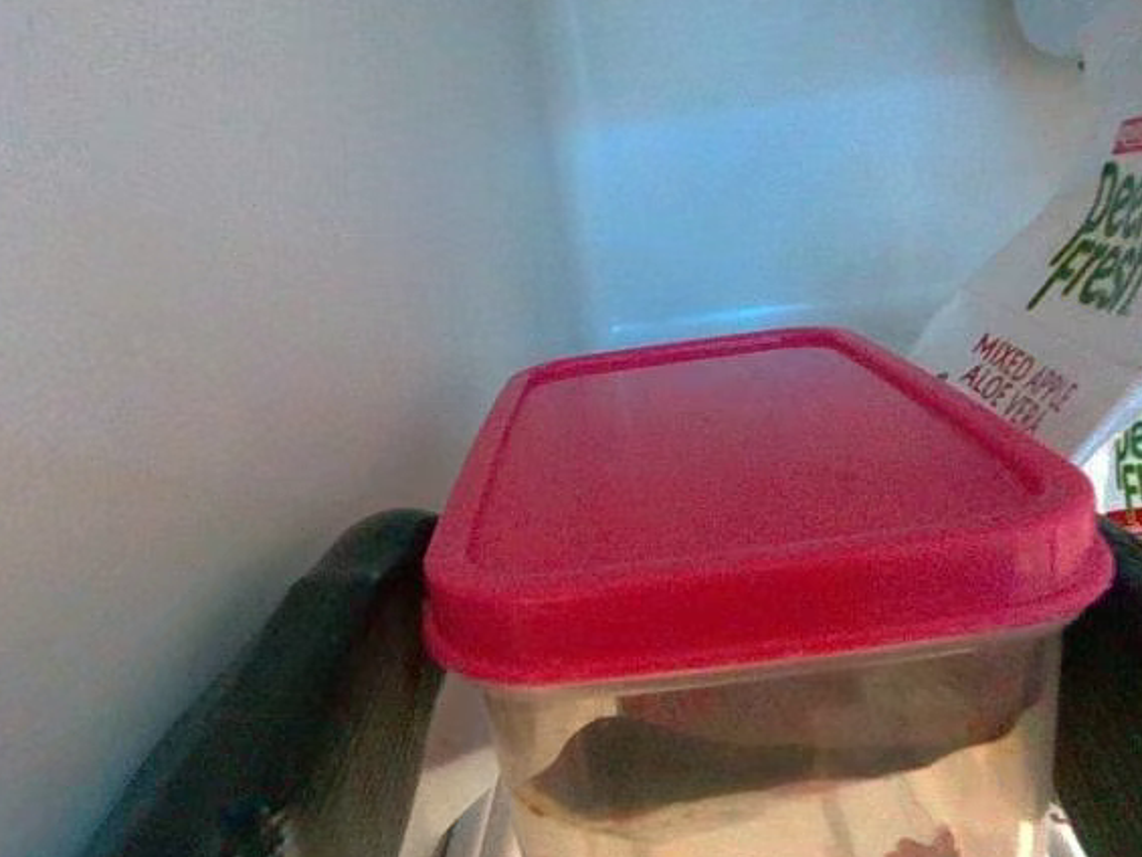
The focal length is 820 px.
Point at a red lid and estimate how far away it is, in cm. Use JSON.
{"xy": [763, 496], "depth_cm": 7.9}
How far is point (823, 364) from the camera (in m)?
0.12
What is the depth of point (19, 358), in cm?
6.1
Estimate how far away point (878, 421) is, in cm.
9.7
